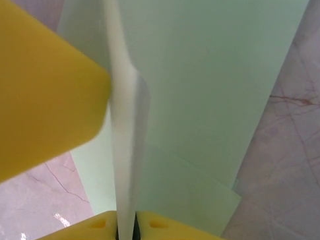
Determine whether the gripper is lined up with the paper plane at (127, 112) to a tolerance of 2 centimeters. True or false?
false
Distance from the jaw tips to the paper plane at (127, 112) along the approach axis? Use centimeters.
2.8 centimeters or so.
